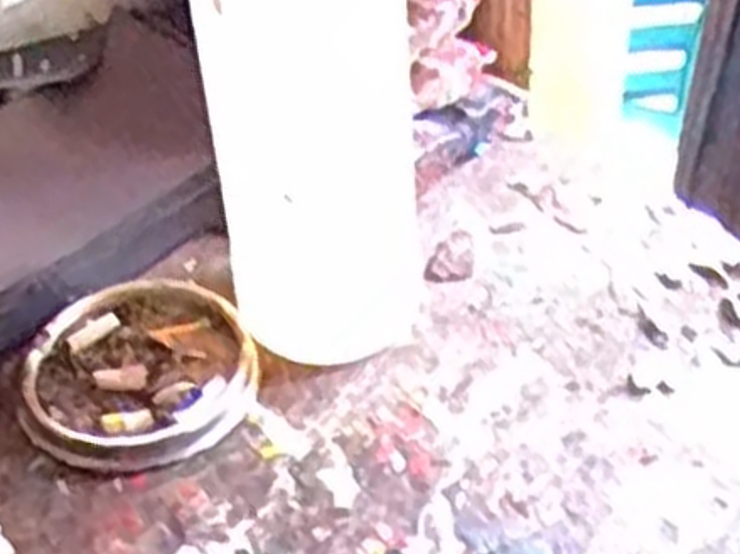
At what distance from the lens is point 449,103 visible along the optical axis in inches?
25.22

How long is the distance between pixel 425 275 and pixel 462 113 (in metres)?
0.106

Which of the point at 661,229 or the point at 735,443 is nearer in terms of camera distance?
the point at 735,443

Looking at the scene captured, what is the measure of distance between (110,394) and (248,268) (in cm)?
8.0

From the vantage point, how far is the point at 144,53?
64.9cm

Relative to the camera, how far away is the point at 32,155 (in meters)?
0.602

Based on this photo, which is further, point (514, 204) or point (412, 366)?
point (514, 204)

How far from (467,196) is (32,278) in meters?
0.215

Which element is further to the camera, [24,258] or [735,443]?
[24,258]

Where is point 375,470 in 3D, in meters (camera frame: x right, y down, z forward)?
(0.002, 0.079, 0.513)

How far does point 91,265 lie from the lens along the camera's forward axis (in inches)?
23.16

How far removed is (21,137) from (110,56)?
81mm

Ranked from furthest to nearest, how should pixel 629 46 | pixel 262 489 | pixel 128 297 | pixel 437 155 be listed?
pixel 629 46, pixel 437 155, pixel 128 297, pixel 262 489

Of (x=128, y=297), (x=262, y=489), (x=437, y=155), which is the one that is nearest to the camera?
(x=262, y=489)

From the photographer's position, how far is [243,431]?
20.82 inches

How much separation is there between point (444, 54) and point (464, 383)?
181 mm

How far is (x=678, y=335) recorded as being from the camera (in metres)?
0.555

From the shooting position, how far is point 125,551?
49.1 cm

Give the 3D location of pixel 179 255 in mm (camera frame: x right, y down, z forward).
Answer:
(-92, -11, 604)

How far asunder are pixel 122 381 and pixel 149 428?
29mm

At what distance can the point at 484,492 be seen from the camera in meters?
0.503

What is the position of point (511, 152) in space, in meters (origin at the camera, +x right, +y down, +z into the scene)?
(0.074, -0.065, 0.651)

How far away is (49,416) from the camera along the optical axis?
533 mm
